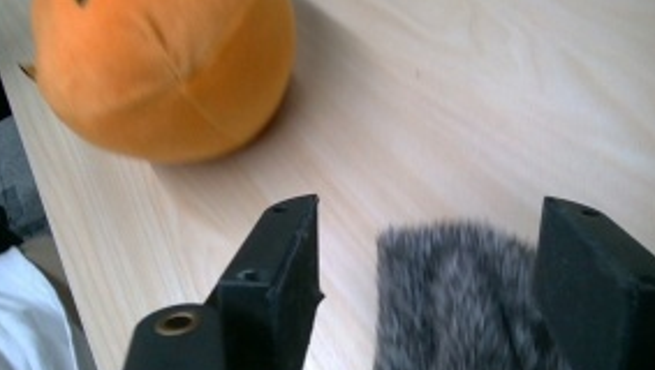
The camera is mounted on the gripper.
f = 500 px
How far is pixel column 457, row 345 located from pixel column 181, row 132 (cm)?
14.3 centimeters or so.
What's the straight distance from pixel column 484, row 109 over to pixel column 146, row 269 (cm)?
approx 18.0 centimeters
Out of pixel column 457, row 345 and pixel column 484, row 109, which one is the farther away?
The more distant is pixel column 484, row 109.
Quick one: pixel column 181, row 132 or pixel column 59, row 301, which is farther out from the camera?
Pixel column 59, row 301, by depth.
